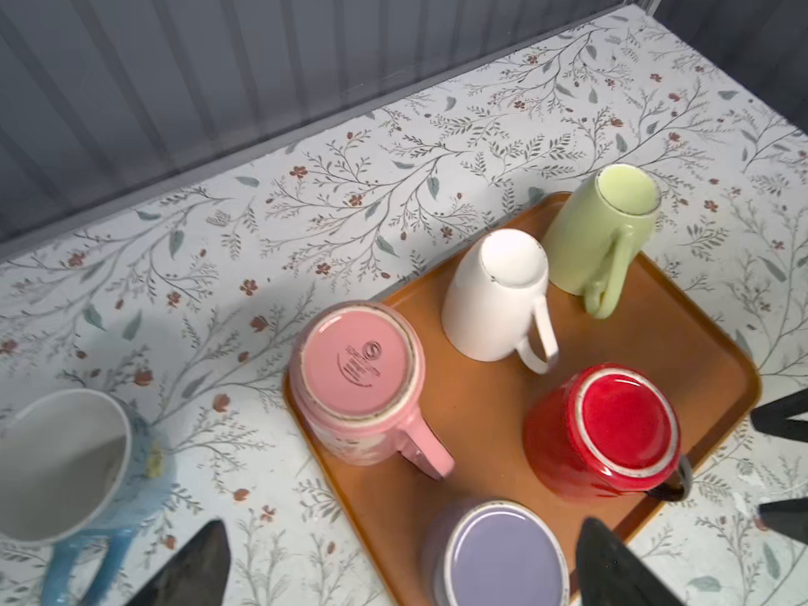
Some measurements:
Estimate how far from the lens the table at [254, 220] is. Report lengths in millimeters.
The table at [254, 220] sits about 449 millimeters away.
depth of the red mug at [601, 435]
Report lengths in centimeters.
Roughly 28 centimeters from the viewpoint.
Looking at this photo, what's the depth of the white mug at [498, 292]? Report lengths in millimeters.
Looks like 312 millimeters.
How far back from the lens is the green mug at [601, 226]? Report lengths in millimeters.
It's 355 millimeters away.
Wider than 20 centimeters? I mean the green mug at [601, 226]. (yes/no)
no
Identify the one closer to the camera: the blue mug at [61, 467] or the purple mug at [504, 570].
The purple mug is closer.
